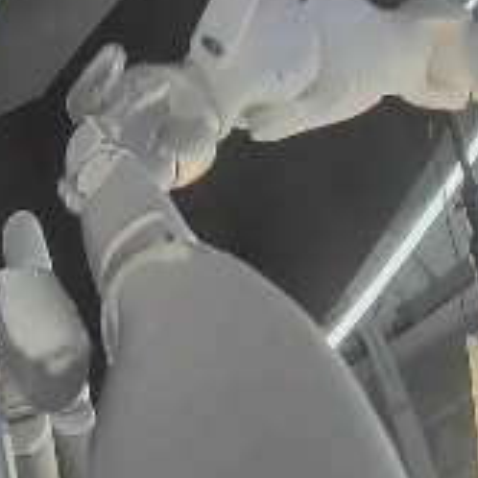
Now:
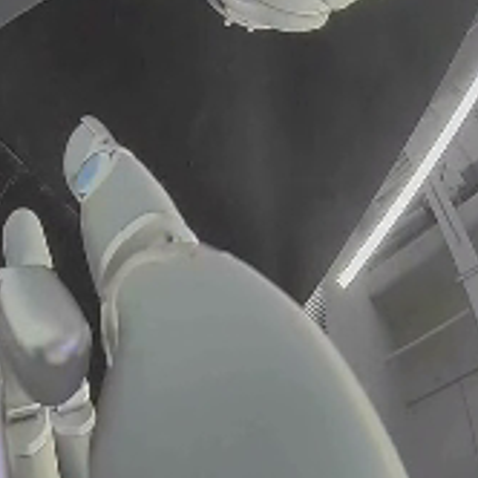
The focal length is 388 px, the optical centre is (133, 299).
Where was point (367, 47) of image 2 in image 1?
[316, 196]
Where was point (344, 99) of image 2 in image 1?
[289, 244]
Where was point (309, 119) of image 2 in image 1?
[253, 260]
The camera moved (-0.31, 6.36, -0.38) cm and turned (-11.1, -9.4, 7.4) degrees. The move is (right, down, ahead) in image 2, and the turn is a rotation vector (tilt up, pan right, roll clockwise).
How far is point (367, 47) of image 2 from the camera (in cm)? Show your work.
Match in image 1: (316, 196)
Lens distortion: too large to triangulate
Estimated depth ≈ 95.6 cm
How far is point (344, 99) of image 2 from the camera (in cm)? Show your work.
Match in image 1: (289, 244)
Lens distortion: too large to triangulate
Estimated depth ≈ 102.8 cm
